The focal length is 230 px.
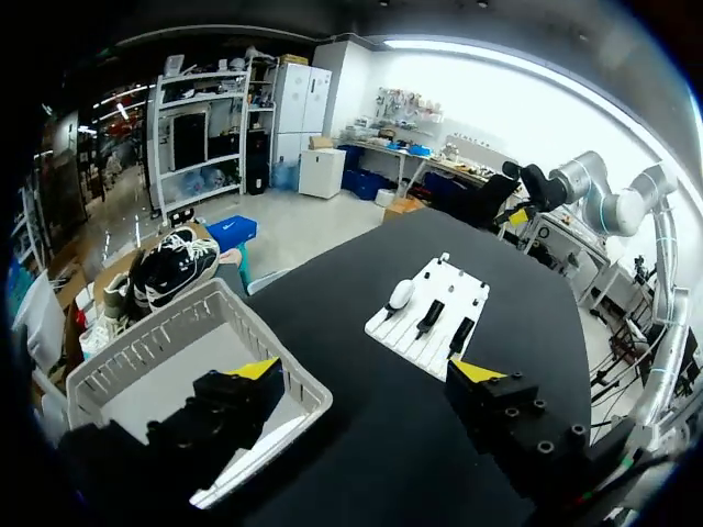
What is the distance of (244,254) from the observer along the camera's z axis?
3.980 feet

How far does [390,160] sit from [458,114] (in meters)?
1.265

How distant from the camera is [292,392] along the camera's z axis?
0.802ft

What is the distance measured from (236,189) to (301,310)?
10.571 feet

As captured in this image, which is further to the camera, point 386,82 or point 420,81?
point 386,82

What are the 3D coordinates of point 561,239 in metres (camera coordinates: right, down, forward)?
(2.559, -0.483, 2.237)

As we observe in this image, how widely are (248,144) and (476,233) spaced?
9.809 ft

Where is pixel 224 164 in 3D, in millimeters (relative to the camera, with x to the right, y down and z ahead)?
(-1859, -1461, 2334)

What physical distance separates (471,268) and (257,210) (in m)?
2.485

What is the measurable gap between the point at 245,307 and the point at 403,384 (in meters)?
0.232

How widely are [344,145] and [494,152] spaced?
219.4 cm

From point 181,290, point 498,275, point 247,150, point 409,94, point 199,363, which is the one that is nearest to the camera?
point 199,363

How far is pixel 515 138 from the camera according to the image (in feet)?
6.985

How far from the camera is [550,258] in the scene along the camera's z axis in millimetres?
2224

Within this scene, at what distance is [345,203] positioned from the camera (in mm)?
2822

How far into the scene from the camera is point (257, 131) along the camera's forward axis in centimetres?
236.8

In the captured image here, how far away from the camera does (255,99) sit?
6.989 ft

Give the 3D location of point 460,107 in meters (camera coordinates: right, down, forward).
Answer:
(1.270, -2.317, 2.353)

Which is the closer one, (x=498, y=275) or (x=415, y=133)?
(x=498, y=275)

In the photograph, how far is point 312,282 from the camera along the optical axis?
43.4 centimetres

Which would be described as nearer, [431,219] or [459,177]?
[431,219]

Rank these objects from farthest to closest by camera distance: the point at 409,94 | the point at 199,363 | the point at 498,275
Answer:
the point at 409,94 > the point at 498,275 > the point at 199,363

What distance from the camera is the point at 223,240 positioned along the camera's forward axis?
3.598 feet
